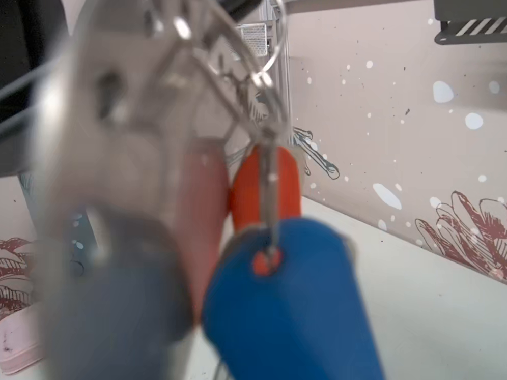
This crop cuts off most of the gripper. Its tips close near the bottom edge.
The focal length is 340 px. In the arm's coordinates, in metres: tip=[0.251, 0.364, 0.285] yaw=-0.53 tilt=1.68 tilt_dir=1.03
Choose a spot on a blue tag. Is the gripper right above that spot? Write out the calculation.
Blue tag: pixel (320, 359)
Spot straight below the gripper: below the image
Offset right in the image ≈ 0.018 m
Offset up in the image ≈ -0.022 m, ignoring height (the point only appears above the landing spot because of the viewpoint)
Image right, in the arm's axes = (cos(yaw), sin(yaw)) = (cos(-0.53), sin(-0.53)) = (0.863, -0.506)
Image up, in the arm's axes = (-sin(yaw), cos(yaw)) = (0.506, 0.863)
Move = offset right · image right + offset up · image up = 0.018 · (0.863, -0.506) + (-0.022) · (0.506, 0.863) = (0.004, -0.028) m
Goal = tip + move = (0.251, 0.364) + (0.004, -0.028) = (0.255, 0.336) m
Length of the move = √(0.004² + (-0.028)²) = 0.028 m
Lined up (within 0.02 m)? 0.028 ≥ 0.02, so no
